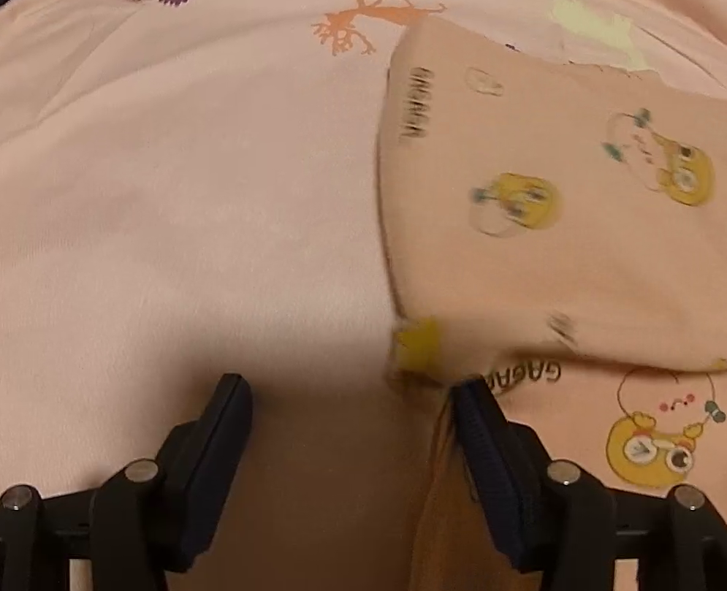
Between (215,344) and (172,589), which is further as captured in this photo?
(215,344)

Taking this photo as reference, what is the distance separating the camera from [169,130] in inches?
6.13

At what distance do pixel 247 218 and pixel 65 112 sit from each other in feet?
0.380

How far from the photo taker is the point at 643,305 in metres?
0.119

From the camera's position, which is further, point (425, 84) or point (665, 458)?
point (425, 84)

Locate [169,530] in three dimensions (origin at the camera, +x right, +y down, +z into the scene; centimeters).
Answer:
(-3.2, 3.9, 6.2)

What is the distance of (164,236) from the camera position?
133mm

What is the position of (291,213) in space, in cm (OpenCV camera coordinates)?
(-2.3, -2.6, 14.2)

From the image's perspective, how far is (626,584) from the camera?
0.090 m

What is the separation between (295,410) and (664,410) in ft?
0.359

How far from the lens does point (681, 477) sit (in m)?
0.102

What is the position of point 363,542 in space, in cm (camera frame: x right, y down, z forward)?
(0.0, 6.0, 9.7)

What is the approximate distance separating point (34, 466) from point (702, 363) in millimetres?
204

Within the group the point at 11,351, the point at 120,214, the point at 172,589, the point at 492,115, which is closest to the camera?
the point at 172,589

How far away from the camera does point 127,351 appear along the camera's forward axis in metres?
0.115

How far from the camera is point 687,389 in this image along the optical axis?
11.5 cm

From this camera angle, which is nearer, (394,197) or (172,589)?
(172,589)

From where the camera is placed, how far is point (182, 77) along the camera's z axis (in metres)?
0.171

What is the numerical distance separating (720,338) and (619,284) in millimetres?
44

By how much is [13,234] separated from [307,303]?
0.116m

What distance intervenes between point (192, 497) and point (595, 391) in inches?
4.17

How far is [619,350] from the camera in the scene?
112 mm

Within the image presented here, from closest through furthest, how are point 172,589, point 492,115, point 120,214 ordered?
point 172,589, point 120,214, point 492,115
